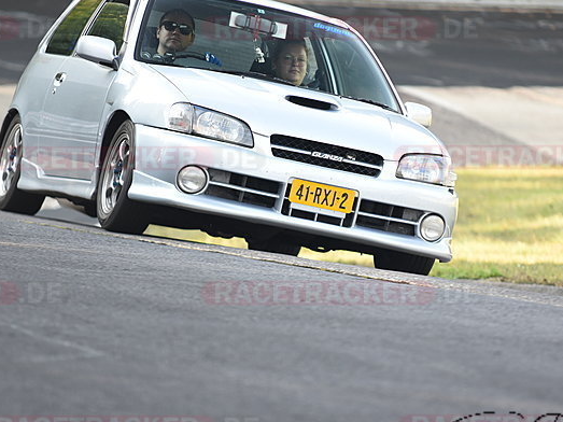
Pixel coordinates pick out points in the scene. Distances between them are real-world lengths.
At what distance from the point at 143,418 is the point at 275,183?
29.4ft

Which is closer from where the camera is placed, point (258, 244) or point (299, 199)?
point (299, 199)

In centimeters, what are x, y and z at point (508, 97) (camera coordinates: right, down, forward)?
(307, -153, 4047)

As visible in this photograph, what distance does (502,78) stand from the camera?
138 ft

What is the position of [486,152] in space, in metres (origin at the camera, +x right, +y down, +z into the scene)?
(2.58, -0.74, 37.86)

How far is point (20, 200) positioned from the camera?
21570 millimetres

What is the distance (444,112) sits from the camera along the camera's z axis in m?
38.0

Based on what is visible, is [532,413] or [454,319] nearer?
[532,413]

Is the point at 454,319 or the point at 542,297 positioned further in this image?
the point at 542,297

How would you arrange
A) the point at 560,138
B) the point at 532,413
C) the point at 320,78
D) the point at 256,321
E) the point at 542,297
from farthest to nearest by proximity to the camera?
the point at 560,138
the point at 320,78
the point at 542,297
the point at 256,321
the point at 532,413

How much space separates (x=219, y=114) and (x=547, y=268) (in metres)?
7.12

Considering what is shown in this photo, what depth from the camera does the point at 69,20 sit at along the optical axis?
71.9 ft

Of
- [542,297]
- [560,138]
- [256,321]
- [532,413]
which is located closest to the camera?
[532,413]

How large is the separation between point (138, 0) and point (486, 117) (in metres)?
19.2

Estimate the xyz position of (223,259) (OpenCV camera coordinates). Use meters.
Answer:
(-0.31, 0.26, 16.07)

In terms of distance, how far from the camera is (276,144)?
1745 centimetres

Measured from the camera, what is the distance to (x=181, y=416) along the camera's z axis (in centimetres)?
864

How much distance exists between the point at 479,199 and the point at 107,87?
1652 cm

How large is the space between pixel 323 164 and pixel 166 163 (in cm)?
98

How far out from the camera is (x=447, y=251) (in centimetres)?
1869

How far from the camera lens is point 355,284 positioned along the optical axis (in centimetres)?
1456

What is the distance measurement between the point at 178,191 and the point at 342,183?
3.34ft

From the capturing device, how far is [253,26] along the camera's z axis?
19.7 meters
